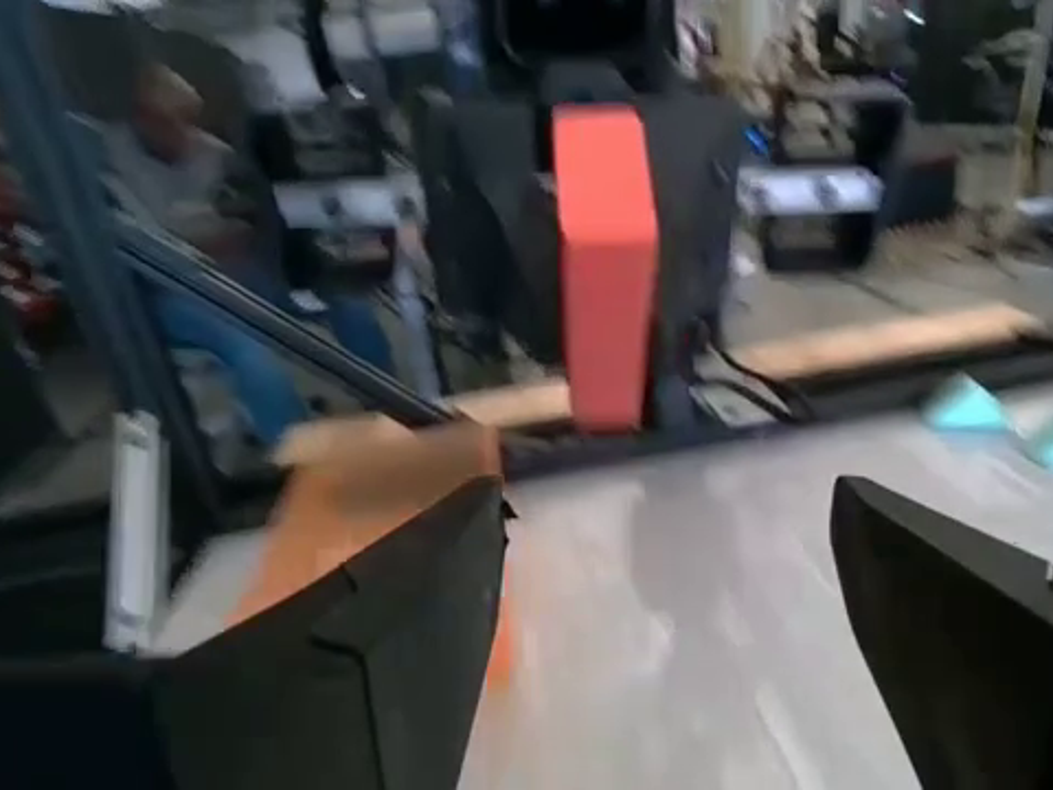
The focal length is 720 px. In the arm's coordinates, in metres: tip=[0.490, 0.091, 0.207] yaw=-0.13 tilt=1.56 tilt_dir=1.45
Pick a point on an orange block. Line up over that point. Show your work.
Orange block: pixel (608, 227)
Where the gripper would land: below the image
Error right in the image ≈ -0.002 m
Error up in the image ≈ 0.027 m
Image right, in the arm's axes = (cos(yaw), sin(yaw)) = (cos(-0.13), sin(-0.13)) = (0.992, -0.130)
Image up, in the arm's axes = (-sin(yaw), cos(yaw)) = (0.130, 0.992)
Move = error right × image right + error up × image up = -0.002 × (0.992, -0.130) + 0.027 × (0.130, 0.992) = (0.002, 0.027) m
New position = tip + move = (0.490, 0.091) + (0.002, 0.027) = (0.492, 0.118) m
Length of the move = √(0.002² + 0.027²) = 0.027 m
Lined up before moving (within 0.02 m)? 0.027 ≥ 0.02, so no
